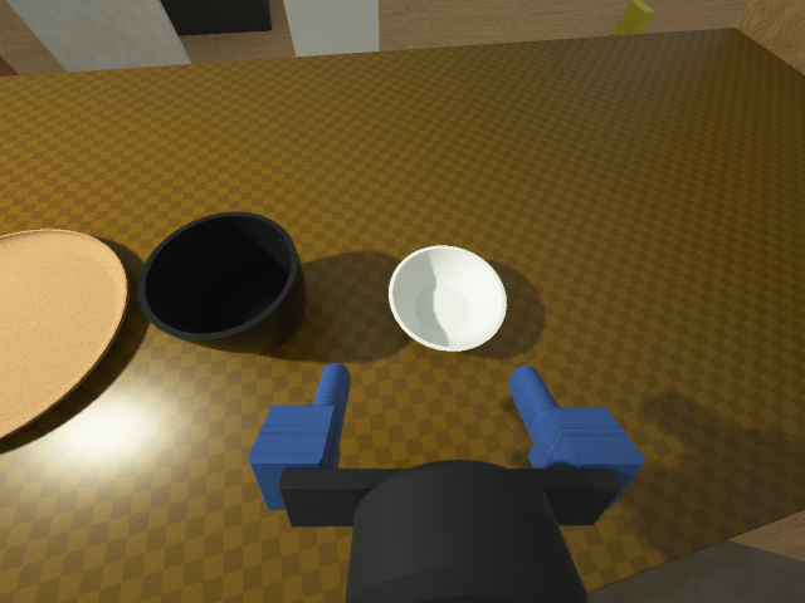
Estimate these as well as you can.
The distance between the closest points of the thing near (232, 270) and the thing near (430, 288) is 6.1 centimetres.
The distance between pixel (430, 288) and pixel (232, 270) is 16.5 centimetres.
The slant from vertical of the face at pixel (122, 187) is 90 deg.
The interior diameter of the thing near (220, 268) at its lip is 8.5 centimetres.
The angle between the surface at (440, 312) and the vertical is 90 deg.
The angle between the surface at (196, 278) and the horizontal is 80 deg.
